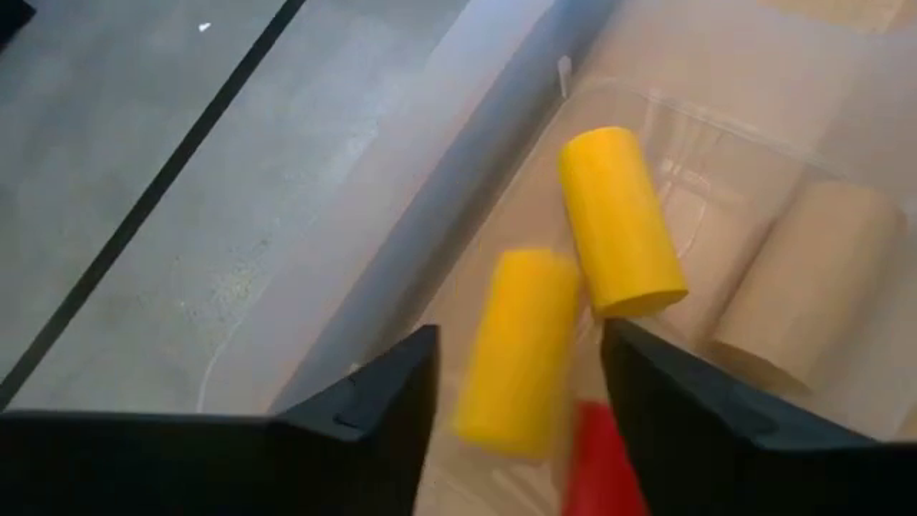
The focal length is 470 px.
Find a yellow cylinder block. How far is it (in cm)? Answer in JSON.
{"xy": [517, 351], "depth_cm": 13.6}
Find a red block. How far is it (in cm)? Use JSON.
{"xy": [602, 466], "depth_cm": 13.4}
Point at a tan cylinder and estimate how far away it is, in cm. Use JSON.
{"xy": [788, 280], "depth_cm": 14.3}
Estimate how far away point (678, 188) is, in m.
0.181
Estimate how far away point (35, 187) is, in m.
1.567
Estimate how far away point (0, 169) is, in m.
1.633
